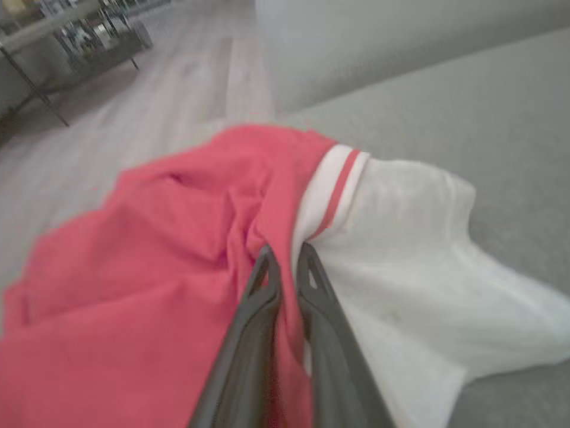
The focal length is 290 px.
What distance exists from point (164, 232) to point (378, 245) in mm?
106

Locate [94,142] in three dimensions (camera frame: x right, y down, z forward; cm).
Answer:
(-93.8, -34.9, 142.6)

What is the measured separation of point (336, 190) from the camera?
12.7cm

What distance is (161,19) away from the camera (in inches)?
132.55

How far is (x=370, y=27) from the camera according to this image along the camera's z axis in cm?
45.5

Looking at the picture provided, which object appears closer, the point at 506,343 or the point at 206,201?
the point at 506,343

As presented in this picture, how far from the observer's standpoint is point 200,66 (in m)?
1.796

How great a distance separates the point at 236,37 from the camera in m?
2.062

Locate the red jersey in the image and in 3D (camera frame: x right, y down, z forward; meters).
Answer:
[144, 250], at (-0.073, 0.019, 0.151)

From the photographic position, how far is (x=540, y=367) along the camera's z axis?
100mm

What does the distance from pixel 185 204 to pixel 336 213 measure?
0.286ft

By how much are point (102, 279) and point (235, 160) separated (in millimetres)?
96

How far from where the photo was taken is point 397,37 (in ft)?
1.417

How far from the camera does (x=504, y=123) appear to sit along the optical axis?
188 mm

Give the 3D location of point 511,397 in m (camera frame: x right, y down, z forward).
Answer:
(0.081, 0.066, 0.097)

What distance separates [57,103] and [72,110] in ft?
1.211

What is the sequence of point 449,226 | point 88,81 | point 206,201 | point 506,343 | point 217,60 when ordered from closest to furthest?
point 506,343 < point 449,226 < point 206,201 < point 217,60 < point 88,81

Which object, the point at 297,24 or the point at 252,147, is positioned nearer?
the point at 252,147
